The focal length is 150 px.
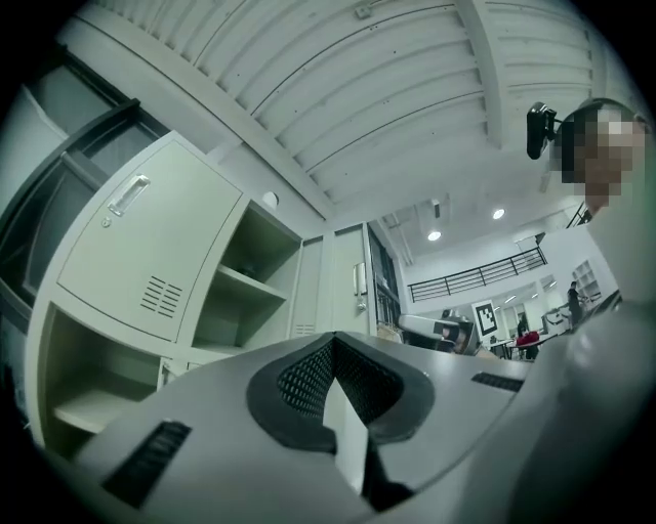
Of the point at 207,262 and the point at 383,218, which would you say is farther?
the point at 383,218

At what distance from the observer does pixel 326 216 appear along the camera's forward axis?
1706mm

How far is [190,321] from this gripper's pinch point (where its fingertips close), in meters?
0.32

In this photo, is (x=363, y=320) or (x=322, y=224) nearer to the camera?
(x=363, y=320)

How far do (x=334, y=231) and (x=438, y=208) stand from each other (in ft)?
16.57

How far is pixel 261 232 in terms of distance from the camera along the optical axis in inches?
22.11

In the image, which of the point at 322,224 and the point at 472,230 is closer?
the point at 322,224

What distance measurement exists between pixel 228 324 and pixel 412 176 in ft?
6.18

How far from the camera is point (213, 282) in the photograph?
478 mm

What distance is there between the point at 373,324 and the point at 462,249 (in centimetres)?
721.7

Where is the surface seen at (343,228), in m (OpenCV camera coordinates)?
(0.054, -0.116, 0.533)

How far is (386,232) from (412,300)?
3088 millimetres

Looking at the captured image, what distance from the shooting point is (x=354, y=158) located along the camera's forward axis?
1.30 metres

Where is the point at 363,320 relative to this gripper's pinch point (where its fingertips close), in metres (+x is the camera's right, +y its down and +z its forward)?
(0.076, 0.090, 0.244)

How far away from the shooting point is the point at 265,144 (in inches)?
42.58

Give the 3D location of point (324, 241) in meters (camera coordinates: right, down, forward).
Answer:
(-0.015, -0.074, 0.552)

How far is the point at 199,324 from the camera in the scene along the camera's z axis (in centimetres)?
52.3

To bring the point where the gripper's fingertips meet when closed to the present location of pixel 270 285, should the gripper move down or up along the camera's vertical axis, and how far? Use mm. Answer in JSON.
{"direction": "down", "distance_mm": 49}

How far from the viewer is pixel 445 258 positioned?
5473mm

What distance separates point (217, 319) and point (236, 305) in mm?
110

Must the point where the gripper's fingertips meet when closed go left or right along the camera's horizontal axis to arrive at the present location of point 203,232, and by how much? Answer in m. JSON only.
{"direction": "left", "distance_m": 0.301}

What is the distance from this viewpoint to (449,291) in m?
5.06

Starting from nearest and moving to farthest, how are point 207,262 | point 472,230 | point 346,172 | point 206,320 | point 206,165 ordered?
point 207,262
point 206,165
point 206,320
point 346,172
point 472,230

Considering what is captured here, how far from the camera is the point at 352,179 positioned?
1.50 meters

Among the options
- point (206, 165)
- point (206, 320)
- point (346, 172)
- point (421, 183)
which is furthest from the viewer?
point (346, 172)

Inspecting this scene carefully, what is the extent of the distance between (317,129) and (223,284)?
54.61 inches

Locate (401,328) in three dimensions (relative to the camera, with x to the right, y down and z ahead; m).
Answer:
(0.119, 0.109, 0.229)
